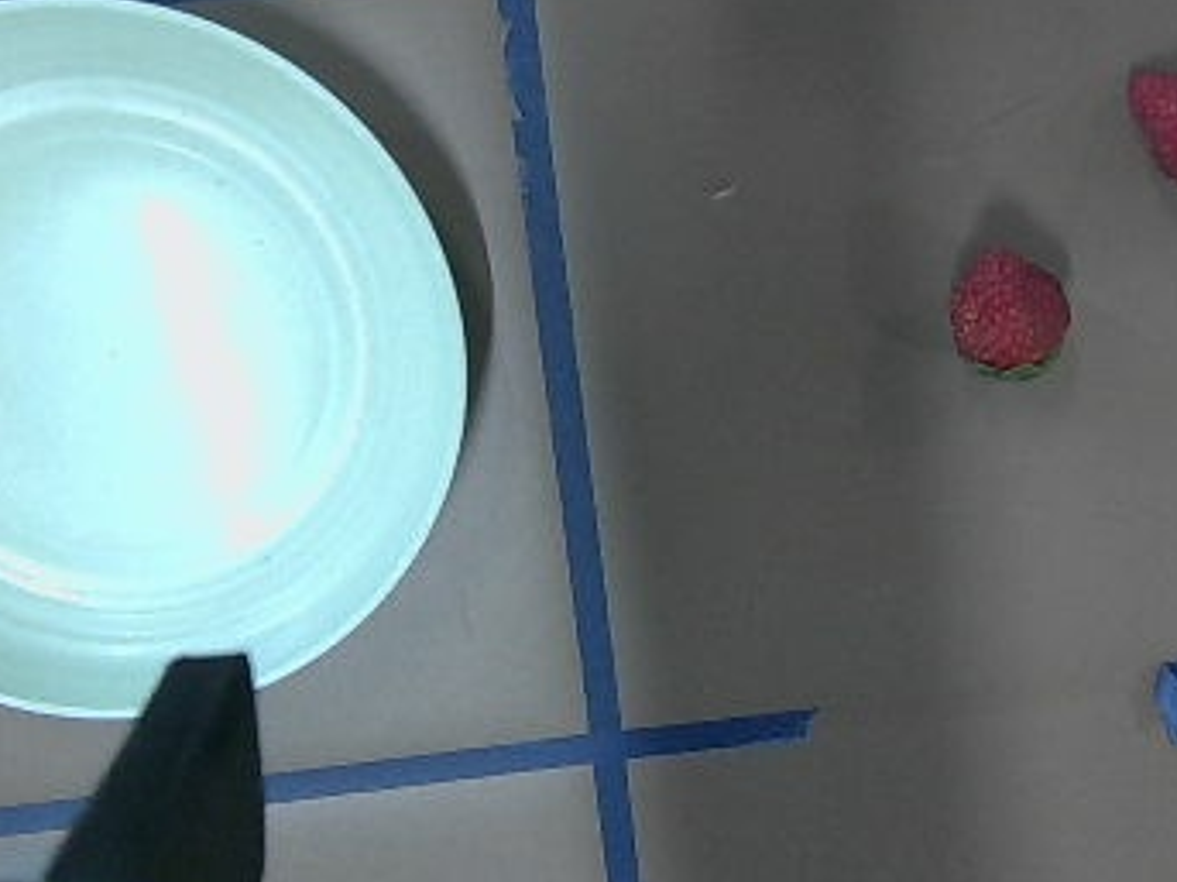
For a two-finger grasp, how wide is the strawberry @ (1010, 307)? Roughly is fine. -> approx. 3cm
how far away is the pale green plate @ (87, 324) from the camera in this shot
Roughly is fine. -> approx. 44cm
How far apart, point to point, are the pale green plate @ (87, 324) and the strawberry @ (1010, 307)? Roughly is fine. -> approx. 25cm
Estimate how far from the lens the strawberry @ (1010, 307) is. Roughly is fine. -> approx. 42cm
